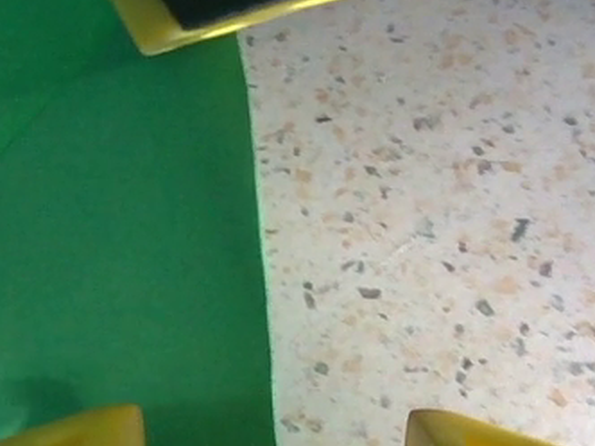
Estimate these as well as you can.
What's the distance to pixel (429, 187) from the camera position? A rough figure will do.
0.14 m
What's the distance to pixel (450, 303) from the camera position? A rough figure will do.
0.14 m
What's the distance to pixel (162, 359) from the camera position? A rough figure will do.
0.12 m
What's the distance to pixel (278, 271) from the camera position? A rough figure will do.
0.13 m
